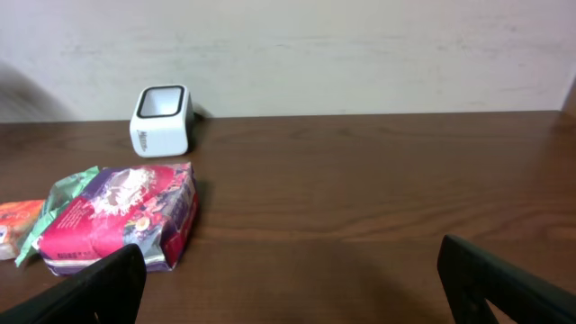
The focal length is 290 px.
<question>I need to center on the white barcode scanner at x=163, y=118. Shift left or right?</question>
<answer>The white barcode scanner at x=163, y=118 lies to the gripper's left.</answer>
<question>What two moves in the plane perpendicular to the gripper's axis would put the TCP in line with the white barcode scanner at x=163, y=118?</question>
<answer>The sideways and vertical offset from the gripper's axis to the white barcode scanner at x=163, y=118 is 0.196 metres left and 0.059 metres down.</answer>
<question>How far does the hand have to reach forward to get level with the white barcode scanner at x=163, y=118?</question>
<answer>To be level with the white barcode scanner at x=163, y=118, the gripper must still advance 0.375 metres.</answer>
